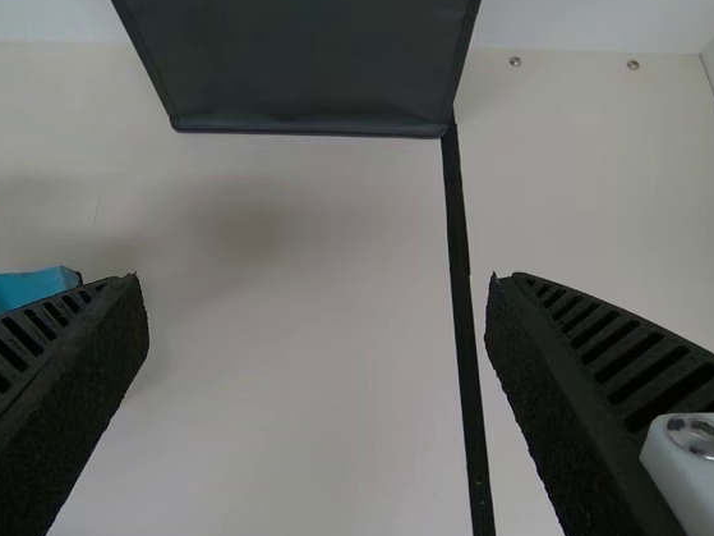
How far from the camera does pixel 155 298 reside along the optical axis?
1.503 feet

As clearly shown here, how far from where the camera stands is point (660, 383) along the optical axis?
0.076 m

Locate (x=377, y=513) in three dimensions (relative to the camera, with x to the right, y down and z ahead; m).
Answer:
(0.016, 0.192, 0.395)

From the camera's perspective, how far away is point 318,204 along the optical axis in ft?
1.650

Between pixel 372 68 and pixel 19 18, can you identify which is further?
pixel 19 18

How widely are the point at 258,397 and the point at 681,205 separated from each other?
1.523 feet

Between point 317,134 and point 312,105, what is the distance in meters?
0.038

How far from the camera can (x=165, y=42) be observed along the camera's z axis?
0.432 metres

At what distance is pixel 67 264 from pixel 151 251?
7.9 cm

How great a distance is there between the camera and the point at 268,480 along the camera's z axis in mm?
402

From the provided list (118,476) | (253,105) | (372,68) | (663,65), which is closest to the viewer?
(118,476)

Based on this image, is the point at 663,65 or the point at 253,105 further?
the point at 663,65

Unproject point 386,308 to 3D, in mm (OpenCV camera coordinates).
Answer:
(27, 37, 462)

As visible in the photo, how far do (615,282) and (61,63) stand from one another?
0.645m

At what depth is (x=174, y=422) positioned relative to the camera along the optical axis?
41.6 cm

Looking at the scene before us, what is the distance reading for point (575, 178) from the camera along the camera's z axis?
52.6 centimetres

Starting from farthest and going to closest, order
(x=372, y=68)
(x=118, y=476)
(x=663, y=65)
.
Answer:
(x=663, y=65) > (x=372, y=68) > (x=118, y=476)

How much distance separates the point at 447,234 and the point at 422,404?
0.166 metres

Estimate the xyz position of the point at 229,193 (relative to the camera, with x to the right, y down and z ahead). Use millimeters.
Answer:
(-129, -75, 504)

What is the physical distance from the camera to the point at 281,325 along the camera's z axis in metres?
0.452

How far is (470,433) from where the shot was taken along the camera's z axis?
1.381ft

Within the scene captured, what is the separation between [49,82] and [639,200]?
2.158 ft

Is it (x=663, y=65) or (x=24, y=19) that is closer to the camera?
(x=24, y=19)
